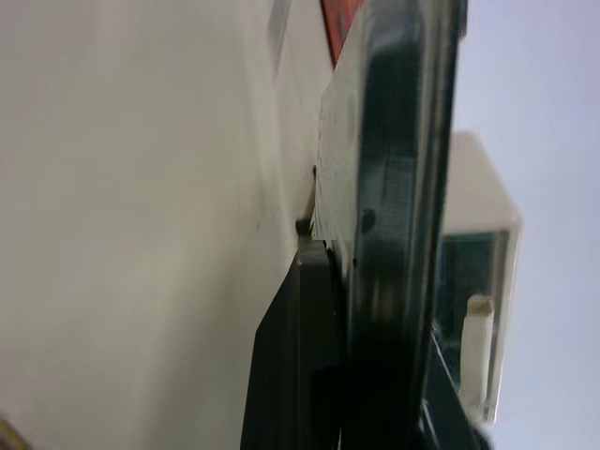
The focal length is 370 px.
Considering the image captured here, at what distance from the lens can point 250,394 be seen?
0.061 m

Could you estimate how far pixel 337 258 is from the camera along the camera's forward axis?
0.235 ft

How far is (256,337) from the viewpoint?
0.066 m
